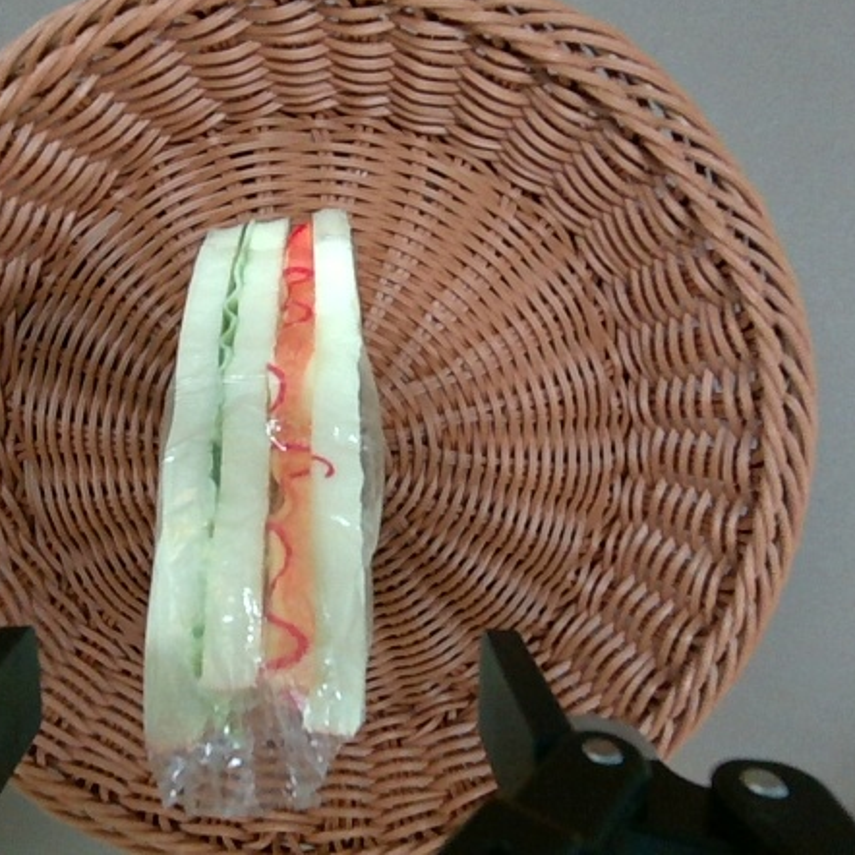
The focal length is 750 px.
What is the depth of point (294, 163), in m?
0.24
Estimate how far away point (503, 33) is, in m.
0.19
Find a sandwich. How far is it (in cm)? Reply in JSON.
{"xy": [262, 507], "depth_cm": 17.6}
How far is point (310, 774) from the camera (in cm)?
15.9
